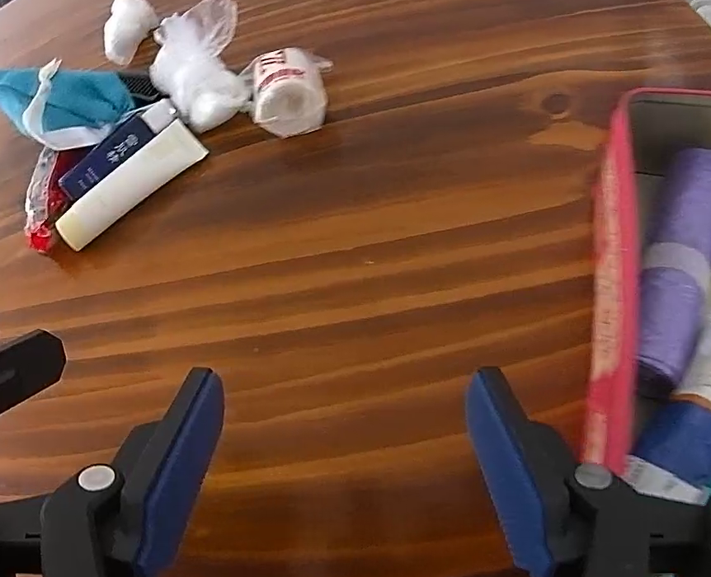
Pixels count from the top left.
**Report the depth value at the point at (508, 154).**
It's 0.244 m away.

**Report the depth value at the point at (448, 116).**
It's 0.265 m away.

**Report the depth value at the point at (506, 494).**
It's 0.086 m away.

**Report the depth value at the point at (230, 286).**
It's 0.242 m away.

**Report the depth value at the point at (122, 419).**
It's 0.219 m away.

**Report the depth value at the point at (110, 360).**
It's 0.236 m away.

